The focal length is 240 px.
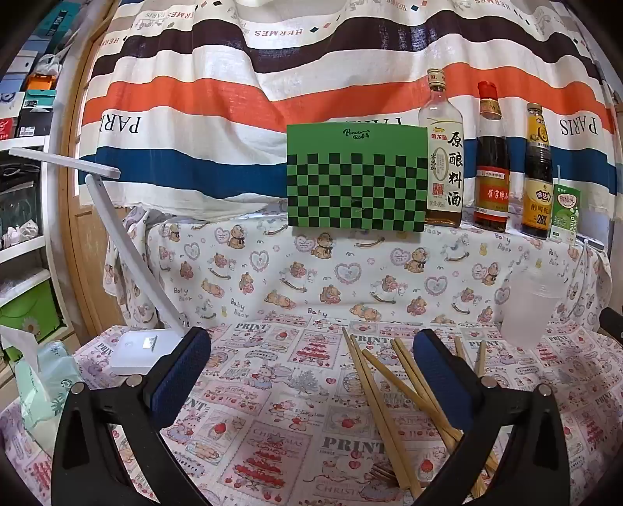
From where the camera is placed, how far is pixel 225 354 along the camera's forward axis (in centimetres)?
28.0

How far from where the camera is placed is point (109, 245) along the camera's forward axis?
405 mm

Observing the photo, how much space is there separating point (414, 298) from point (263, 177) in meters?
0.294

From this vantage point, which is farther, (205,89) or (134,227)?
(134,227)

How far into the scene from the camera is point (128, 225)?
382 millimetres

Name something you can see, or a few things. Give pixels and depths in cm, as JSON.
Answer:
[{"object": "pink-and-white printed cotton tablecloth", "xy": [273, 389], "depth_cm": 21.4}, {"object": "teddy-bear fabric", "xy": [351, 269], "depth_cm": 32.2}, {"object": "white label", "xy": [444, 156], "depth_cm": 27.8}]

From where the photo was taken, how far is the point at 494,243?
27.2 cm

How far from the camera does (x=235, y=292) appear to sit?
36.7 centimetres

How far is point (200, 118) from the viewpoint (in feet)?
0.984

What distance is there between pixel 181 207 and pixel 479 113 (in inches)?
20.04

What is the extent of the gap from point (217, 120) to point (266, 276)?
24.8cm

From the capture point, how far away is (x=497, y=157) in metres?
0.259

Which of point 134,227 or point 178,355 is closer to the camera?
point 178,355

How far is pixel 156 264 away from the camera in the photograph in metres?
0.376

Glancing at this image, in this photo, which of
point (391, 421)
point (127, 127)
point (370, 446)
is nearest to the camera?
point (370, 446)

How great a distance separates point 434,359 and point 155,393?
102mm

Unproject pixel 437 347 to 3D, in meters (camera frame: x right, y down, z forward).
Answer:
(0.050, 0.035, 0.080)

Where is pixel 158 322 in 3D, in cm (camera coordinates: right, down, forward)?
(-31.8, 13.0, 41.8)
